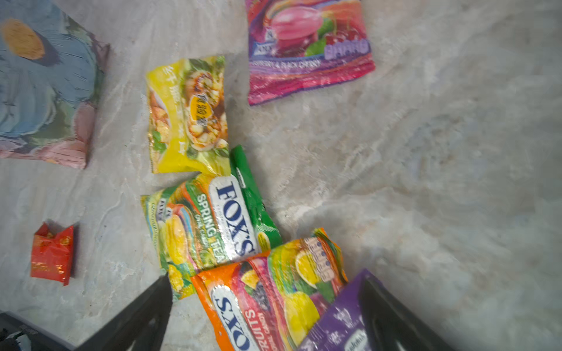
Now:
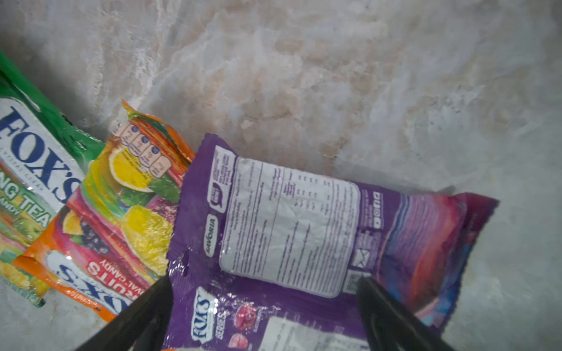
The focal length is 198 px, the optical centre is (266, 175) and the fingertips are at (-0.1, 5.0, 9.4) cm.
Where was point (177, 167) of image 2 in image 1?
[337, 279]
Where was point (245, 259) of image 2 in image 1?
out of view
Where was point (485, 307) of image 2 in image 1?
out of view
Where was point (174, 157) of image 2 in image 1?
[336, 272]
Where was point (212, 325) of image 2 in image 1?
out of view
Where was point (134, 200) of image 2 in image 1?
[303, 288]
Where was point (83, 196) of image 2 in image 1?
[268, 268]
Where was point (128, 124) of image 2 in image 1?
[316, 239]
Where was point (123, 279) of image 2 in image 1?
[267, 332]
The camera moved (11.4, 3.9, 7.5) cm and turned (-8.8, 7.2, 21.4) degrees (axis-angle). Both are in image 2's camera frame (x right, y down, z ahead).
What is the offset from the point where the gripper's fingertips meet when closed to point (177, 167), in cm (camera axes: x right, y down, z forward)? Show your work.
Match in image 1: (337, 279)
Lens distortion: small
With the camera's turn undone = (337, 279) rotated by (8.8, -7.2, -21.4) degrees = (332, 215)
Disparity in x = 332 - 177 = 155 px
Pixels from centre = 332 - 266 = 66 px
Depth = (focal length · move right - pixels from centre · move ahead) / disparity = (198 · 11.4 - 66 · 7.5) / 155 = (2257.2 - 495) / 155 = 1762.2 / 155 = 11.4 cm
Right of the camera = (x - centre x) · depth / focal length = (177 - 266) · 11.4 / 198 = -5.1 cm
Down from the camera = (y - centre y) · depth / focal length = (167 - 175) · 11.4 / 198 = -0.5 cm
From the fingertips = (right, down, depth) - fingertips = (-5.1, -0.5, 11.4) - (-0.1, 5.0, 9.4) = (-5.0, -5.5, 2.0) cm
Would closing now pinch that exact spot? no
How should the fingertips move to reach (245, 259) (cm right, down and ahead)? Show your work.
Match in image 1: out of view, so can't triangulate
Depth ≈ 9.5 cm
Right of the camera ≈ -1.0 cm
Down from the camera ≈ 3.8 cm
From the fingertips = (right, down, depth) - fingertips = (-1.0, 3.8, 9.5) - (-0.1, 5.0, 9.4) = (-0.9, -1.2, 0.1) cm
Would closing now pinch that exact spot? maybe
